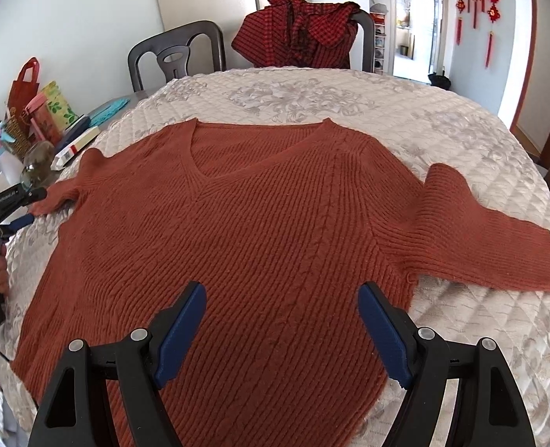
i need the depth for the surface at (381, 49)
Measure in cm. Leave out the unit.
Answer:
222.5
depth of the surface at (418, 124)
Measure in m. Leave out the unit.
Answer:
0.278
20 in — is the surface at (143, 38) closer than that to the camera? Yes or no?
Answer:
no
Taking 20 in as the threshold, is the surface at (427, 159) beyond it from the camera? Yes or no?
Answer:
no
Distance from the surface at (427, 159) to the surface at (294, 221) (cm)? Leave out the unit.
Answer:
17.8
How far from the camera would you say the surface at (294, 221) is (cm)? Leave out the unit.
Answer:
17.6
